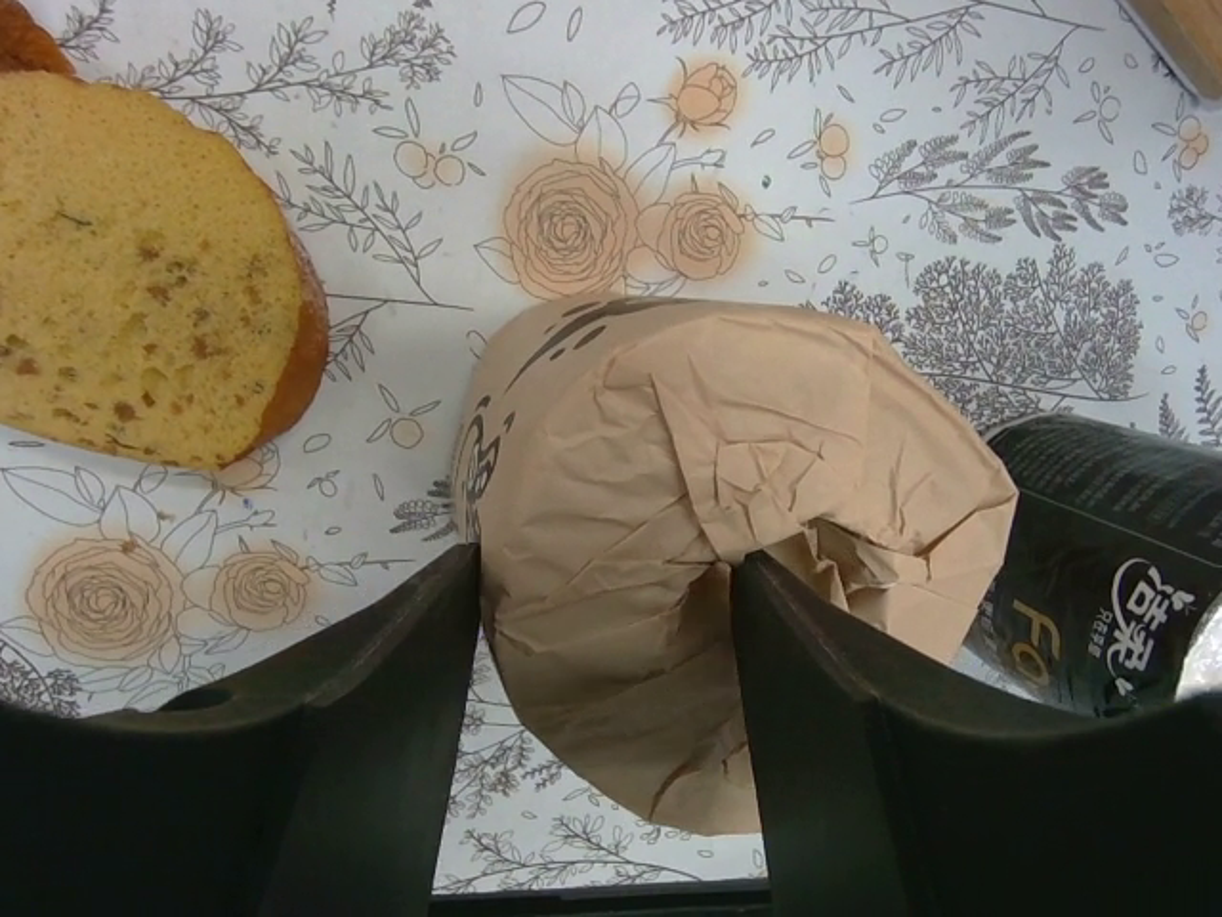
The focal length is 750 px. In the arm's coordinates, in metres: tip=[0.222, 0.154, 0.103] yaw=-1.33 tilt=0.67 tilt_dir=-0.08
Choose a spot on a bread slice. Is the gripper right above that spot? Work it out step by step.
Bread slice: at (163, 304)
Spot straight below the gripper: (604, 563)
Error right in the image ≈ -0.093 m
Error up in the image ≈ 0.051 m
Image right, in the arm's axes = (cos(yaw), sin(yaw)) = (cos(-1.33), sin(-1.33)) = (0.238, -0.971)
Image up, in the arm's axes = (-sin(yaw), cos(yaw)) = (0.971, 0.238)
Move = error right · image right + error up · image up = -0.093 · (0.238, -0.971) + 0.051 · (0.971, 0.238) = (0.027, 0.102) m
Target = tip + move = (0.222, 0.154) + (0.027, 0.102) = (0.249, 0.256) m
Length of the move = √(0.027² + 0.102²) = 0.106 m
Lined up (within 0.02 m)? 0.106 ≥ 0.02, so no
